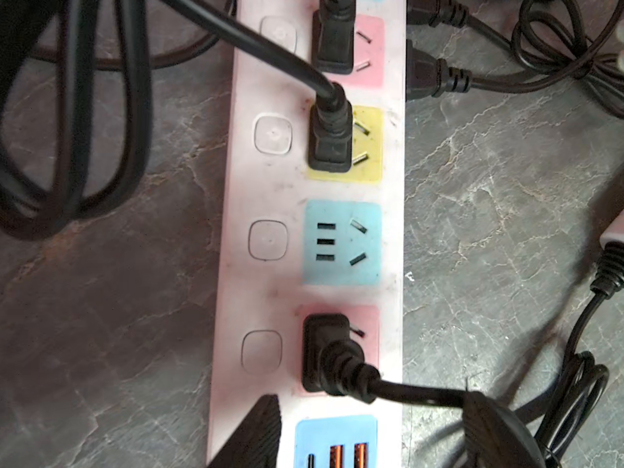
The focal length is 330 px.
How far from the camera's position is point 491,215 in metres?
0.181

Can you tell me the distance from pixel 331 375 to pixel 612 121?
23.7 cm

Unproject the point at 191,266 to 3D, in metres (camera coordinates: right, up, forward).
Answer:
(-0.055, -0.014, 0.172)

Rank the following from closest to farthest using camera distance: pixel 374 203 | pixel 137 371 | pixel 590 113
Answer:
pixel 374 203
pixel 137 371
pixel 590 113

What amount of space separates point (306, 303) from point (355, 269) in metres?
0.024

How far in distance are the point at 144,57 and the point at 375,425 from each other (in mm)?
142

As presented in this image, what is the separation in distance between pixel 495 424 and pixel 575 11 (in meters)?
0.232

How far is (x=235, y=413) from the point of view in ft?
0.459

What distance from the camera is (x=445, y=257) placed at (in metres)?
0.178

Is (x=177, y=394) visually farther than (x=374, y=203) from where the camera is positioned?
Yes

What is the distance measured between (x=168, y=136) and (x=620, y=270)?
0.249m

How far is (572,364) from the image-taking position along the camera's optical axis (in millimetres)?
159

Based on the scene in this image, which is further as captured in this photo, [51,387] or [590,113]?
[590,113]

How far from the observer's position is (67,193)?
79mm

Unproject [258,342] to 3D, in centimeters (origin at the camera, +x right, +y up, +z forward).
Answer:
(-2.0, -4.0, 14.2)

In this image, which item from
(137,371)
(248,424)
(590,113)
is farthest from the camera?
(590,113)

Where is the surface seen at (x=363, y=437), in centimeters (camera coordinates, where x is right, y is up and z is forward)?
(2.2, -7.9, 14.1)

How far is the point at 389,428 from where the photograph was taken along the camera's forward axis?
0.142 m

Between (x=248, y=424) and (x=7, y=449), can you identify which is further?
(x=7, y=449)

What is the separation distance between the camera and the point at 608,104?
18.8 cm

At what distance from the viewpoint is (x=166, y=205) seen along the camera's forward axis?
17.4 centimetres

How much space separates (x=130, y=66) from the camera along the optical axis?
0.244ft

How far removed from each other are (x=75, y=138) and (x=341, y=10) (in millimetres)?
112
